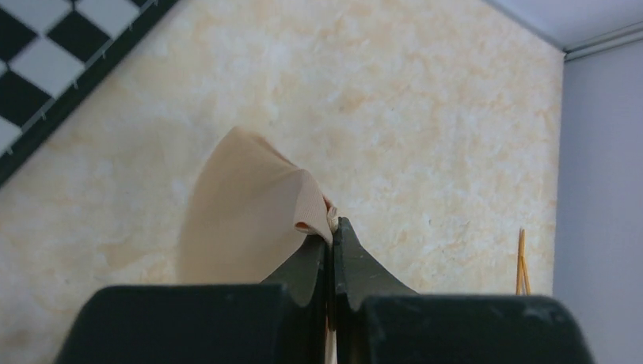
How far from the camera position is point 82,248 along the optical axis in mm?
310

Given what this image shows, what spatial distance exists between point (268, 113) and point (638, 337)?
0.78 m

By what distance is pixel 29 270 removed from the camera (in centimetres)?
29.2

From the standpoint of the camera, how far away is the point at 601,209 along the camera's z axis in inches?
26.86

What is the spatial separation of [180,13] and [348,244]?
1.132ft

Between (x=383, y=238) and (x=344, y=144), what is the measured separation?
0.471ft

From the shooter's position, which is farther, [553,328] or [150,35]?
[150,35]

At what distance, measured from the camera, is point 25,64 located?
27.6 centimetres

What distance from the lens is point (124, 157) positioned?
327 millimetres

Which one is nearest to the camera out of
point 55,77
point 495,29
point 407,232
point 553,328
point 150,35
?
point 553,328

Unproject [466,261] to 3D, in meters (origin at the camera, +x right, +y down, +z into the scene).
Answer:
(0.241, 0.133, 0.561)

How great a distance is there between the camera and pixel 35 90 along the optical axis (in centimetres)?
27.9

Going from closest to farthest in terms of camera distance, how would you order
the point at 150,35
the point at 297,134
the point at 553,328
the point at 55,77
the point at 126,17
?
1. the point at 553,328
2. the point at 55,77
3. the point at 126,17
4. the point at 150,35
5. the point at 297,134

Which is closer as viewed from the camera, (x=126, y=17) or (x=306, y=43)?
(x=126, y=17)

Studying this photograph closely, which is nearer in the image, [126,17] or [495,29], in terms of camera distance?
[126,17]

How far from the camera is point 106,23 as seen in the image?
0.30 m

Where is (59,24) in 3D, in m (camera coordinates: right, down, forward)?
(-0.216, -0.130, 0.287)

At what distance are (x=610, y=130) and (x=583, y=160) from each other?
0.08 m

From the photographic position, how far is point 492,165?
59.9cm

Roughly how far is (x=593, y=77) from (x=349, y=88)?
0.63 meters

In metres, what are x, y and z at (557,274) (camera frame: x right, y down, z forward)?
(0.505, 0.197, 0.708)

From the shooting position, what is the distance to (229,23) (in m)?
0.38

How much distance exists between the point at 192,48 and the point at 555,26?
0.71m
